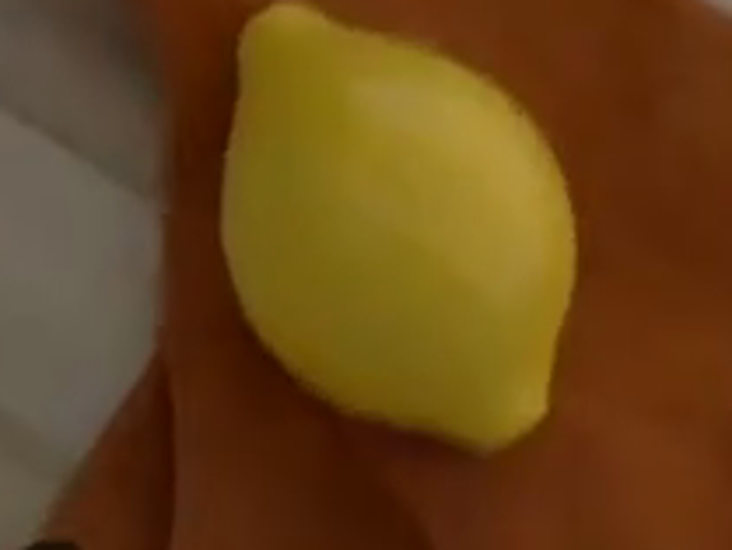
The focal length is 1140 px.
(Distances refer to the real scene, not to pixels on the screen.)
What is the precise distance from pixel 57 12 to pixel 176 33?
0.025 meters

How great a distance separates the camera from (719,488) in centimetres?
15.4

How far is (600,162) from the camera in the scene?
169 mm

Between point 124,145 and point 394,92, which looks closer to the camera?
point 394,92

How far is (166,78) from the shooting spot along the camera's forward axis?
0.516ft

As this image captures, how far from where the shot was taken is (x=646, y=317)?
6.46 inches

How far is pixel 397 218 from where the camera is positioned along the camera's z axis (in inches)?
5.26

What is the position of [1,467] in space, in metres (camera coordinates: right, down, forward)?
(-0.049, 0.026, 0.149)

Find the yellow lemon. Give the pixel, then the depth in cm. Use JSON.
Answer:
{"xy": [397, 222], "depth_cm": 13.4}

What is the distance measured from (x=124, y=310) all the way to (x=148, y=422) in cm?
1.7

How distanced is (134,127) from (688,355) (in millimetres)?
86

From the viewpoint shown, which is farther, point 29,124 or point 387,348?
point 29,124

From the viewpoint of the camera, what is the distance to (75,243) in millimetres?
161

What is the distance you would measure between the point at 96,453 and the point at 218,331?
24mm

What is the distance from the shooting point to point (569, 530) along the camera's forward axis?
150mm

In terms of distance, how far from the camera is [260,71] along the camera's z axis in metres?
0.147

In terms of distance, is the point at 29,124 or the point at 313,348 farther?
the point at 29,124

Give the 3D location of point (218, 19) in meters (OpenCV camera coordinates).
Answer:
(-0.020, -0.034, 0.156)
